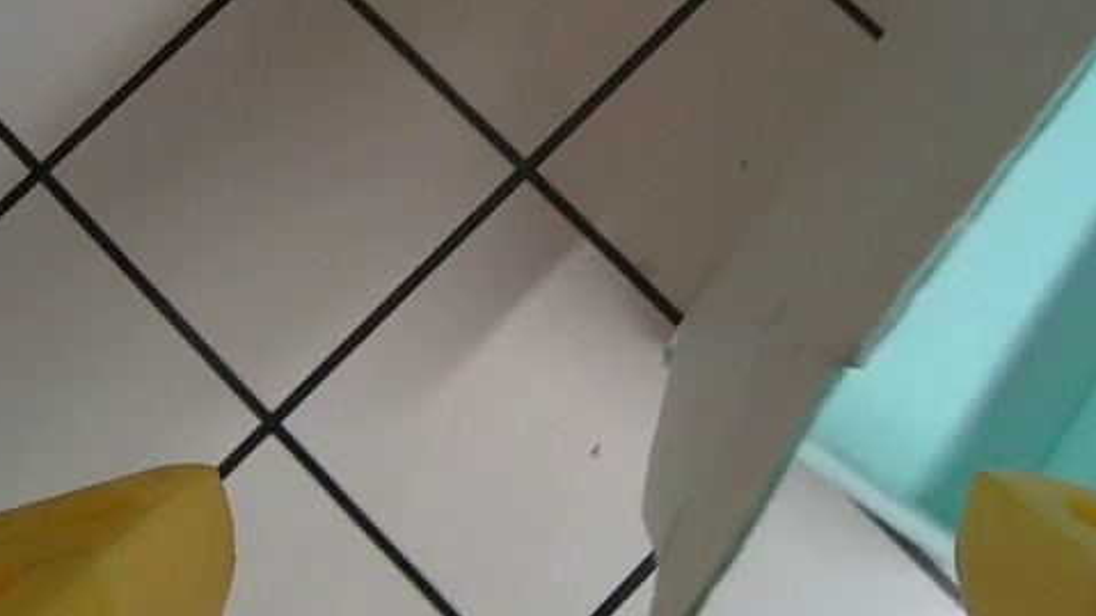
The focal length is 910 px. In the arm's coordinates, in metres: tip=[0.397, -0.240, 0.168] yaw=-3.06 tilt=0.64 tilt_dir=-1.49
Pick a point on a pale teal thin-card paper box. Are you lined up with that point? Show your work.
Pale teal thin-card paper box: at (1090, 294)
Going straight down, the gripper lands at: (588, 411)
Error right in the image ~ 0.139 m
Error up in the image ~ 0.032 m
Image right, in the arm's axes = (cos(yaw), sin(yaw)) = (cos(-3.06), sin(-3.06)) = (-0.997, -0.082)
Image up, in the arm's axes = (-sin(yaw), cos(yaw)) = (0.082, -0.997)
Move = error right * image right + error up * image up = 0.139 * (-0.997, -0.082) + 0.032 * (0.082, -0.997) = (-0.136, -0.043) m
New position = tip + move = (0.397, -0.240) + (-0.136, -0.043) = (0.261, -0.283) m
Length of the move = sqrt((-0.136)**2 + (-0.043)**2) = 0.143 m
Lined up (within 0.02 m)? 0.143 >= 0.02, so no
